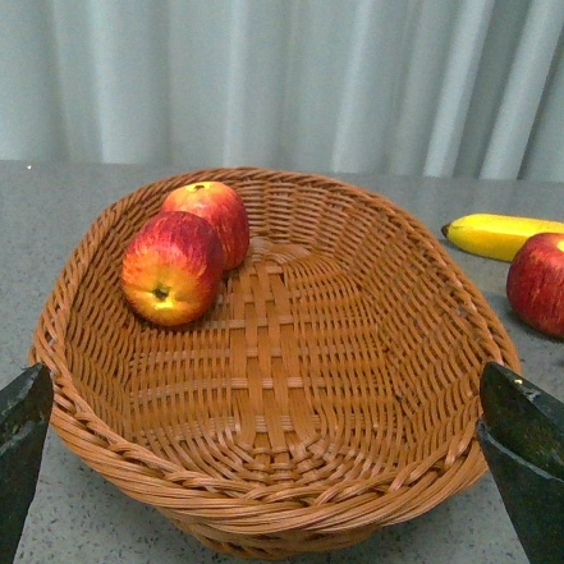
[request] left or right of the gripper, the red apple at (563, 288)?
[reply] Right, judging by the image.
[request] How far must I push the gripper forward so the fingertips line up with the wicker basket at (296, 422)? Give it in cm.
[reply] 11.0cm from the fingertips.
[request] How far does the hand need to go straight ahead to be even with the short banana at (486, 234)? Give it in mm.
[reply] The short banana at (486, 234) is 316mm ahead.
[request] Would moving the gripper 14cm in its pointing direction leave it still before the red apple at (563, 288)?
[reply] yes
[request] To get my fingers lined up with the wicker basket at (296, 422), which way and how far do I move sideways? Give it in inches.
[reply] 1.4in to the right.
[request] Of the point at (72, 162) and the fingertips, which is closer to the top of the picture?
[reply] The point at (72, 162) is closer to the top edge than the fingertips.
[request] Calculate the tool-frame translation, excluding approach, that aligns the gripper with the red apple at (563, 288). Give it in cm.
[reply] Shift 22.0cm to the right and 10.8cm down.
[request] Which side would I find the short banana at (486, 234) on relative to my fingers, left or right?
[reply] Right!
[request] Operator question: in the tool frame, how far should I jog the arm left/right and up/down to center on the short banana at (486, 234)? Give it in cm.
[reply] Shift 23.0cm to the right and 12.8cm down.
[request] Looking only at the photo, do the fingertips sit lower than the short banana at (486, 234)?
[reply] Yes.
